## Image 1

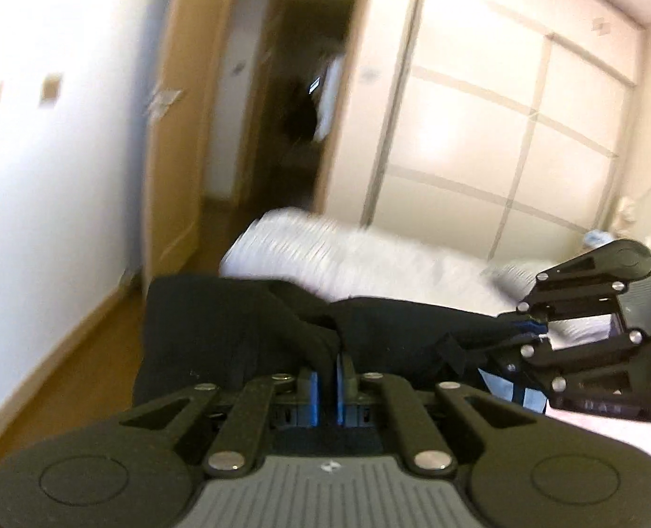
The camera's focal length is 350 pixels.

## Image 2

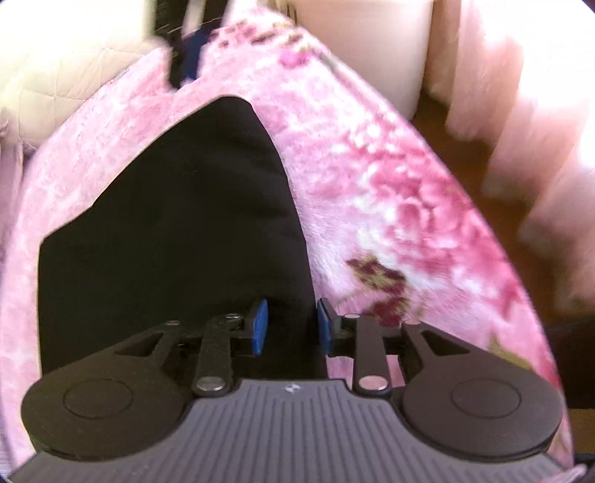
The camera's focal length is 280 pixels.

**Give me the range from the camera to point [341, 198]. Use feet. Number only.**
0.8

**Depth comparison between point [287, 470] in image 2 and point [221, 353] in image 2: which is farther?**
point [221, 353] in image 2

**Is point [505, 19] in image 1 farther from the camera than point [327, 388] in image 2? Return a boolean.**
True

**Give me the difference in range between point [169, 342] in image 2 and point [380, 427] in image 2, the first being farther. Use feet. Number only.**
0.1

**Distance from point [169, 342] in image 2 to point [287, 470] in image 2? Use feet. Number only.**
0.2

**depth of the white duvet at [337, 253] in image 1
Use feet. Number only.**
3.1

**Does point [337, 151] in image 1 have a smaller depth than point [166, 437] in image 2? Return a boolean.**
False

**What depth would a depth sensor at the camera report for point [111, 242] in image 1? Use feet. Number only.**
4.7

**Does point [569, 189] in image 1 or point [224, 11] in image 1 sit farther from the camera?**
point [569, 189] in image 1

